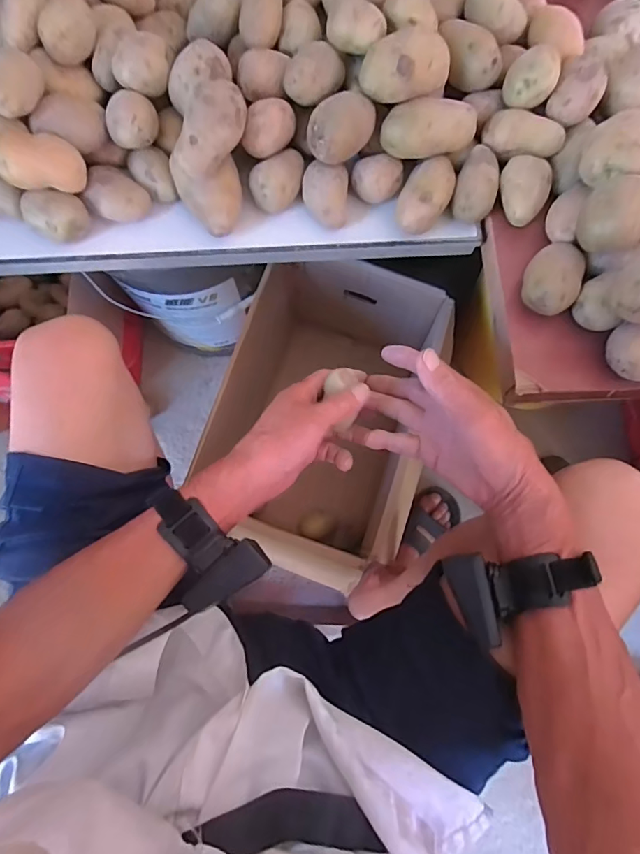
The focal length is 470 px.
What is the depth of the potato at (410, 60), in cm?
45.3
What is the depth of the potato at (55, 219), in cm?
50.5
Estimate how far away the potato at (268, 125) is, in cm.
48.4
